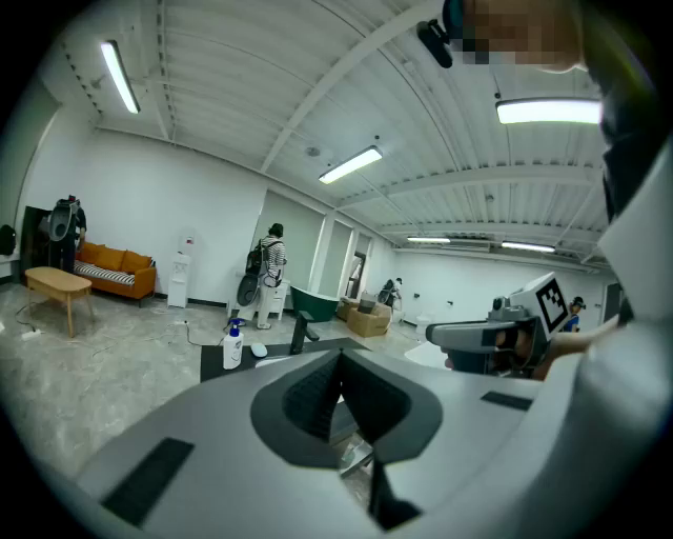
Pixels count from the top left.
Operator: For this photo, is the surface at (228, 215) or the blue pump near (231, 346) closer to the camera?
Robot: The blue pump near (231, 346)
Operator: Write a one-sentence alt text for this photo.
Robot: Fisheye view from a gripper in a bright white room, with several people working around furniture and boxes.
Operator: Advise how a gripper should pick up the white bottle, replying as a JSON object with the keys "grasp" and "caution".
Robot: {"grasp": "Close the jaws around the sides of the bottle's body and keep it upright", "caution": "Avoid pressing the top, which could dispense the contents"}
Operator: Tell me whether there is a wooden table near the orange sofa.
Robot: Yes, there is.
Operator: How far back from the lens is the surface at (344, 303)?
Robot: Approximately 3.83 m
